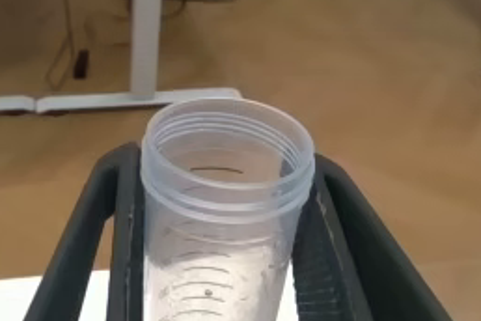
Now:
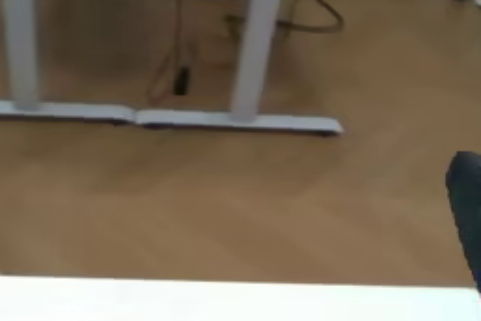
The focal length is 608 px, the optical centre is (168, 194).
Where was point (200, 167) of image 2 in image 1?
[104, 149]
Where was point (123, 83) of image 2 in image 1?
[22, 71]
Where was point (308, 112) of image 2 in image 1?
[208, 84]
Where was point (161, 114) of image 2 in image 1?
[61, 100]
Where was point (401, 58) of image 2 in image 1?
[296, 22]
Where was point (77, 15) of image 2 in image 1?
out of view
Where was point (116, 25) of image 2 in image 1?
[10, 12]
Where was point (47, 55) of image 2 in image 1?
out of view
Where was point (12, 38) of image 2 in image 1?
out of view
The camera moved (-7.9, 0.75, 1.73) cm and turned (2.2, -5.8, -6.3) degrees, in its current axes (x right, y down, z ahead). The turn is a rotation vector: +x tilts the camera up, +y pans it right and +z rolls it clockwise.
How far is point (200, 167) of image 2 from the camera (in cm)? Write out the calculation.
In image 1: (104, 149)
Lens distortion: small
With the camera's turn undone = (104, 149) rotated by (-2.2, 5.8, 6.3) degrees = (170, 169)
Disparity in x = 170 - 200 = -30 px
Pixels from centre = 170 - 168 = 2 px
Depth = (focal length * move right - pixels from centre * move ahead) / disparity = (608 * (-7.9) - 2 * 1.73) / (-30) = (-4803.2 - 3.46) / (-30) = -4806.66 / (-30) = 160.2 cm
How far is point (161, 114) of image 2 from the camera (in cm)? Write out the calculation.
In image 1: (61, 100)
Lens distortion: small
With the camera's turn undone = (61, 100) rotated by (-2.2, 5.8, 6.3) degrees = (133, 117)
Disparity in x = 133 - 161 = -28 px
Pixels from centre = 133 - 168 = -35 px
Depth = (focal length * move right - pixels from centre * move ahead) / disparity = (608 * (-7.9) - (-35) * 1.73) / (-28) = (-4803.2 - (-60.55)) / (-28) = -4742.65 / (-28) = 169.4 cm
